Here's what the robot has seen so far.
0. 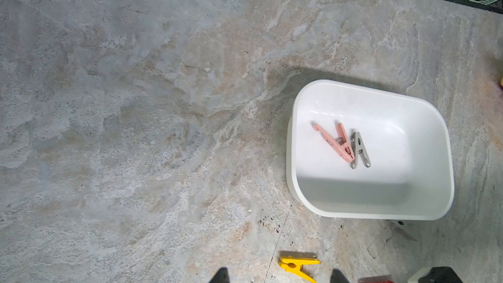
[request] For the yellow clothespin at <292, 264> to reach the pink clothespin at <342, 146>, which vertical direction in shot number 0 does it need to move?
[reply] Up.
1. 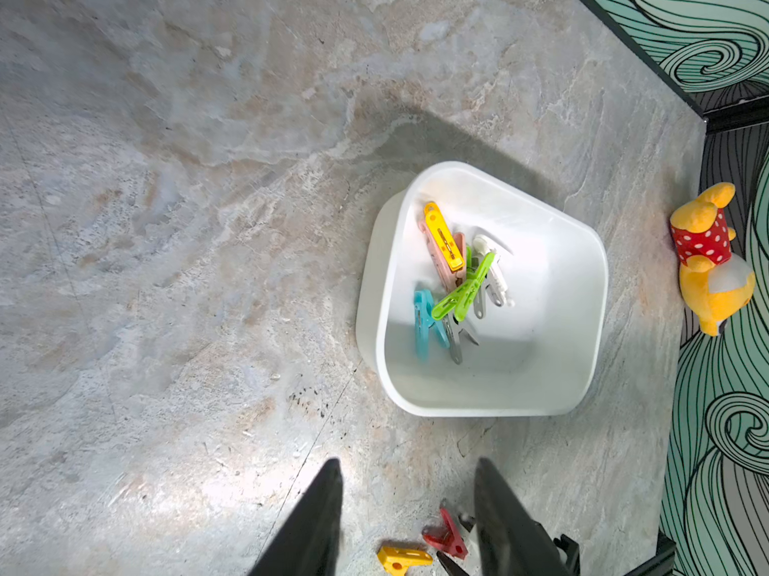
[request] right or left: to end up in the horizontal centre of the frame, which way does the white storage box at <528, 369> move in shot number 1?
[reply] Left.
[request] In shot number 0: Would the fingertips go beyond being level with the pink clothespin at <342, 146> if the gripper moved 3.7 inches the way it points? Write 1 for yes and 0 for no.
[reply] 0
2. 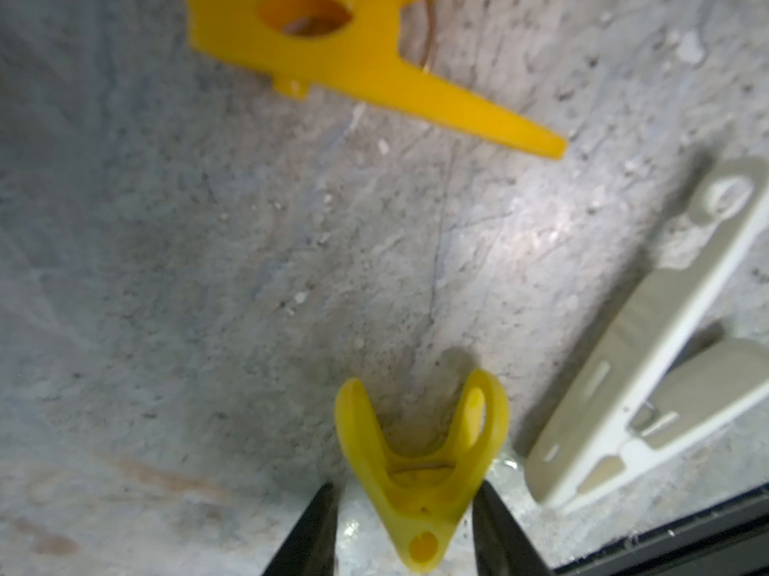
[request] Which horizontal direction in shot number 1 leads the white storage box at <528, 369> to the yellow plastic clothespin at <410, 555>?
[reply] Left.
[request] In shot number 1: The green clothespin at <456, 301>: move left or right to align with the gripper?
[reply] Left.
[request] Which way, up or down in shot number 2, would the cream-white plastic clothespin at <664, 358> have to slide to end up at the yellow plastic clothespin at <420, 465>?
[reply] Down.
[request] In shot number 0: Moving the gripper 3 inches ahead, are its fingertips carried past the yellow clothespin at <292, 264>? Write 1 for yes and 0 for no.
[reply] 0
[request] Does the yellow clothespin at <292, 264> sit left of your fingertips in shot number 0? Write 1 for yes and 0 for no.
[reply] 0
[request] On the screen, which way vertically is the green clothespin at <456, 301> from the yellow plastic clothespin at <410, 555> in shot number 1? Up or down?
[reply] Up.
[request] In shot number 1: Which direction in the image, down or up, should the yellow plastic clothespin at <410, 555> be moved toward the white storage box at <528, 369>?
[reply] Up.
